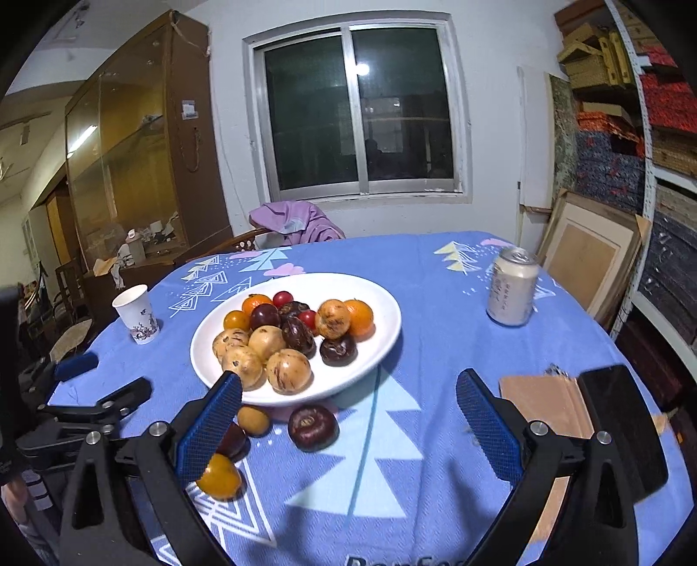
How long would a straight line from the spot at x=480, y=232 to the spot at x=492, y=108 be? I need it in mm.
The distance is about 996 millimetres.
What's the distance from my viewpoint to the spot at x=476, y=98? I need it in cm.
Maybe 97.7 centimetres.
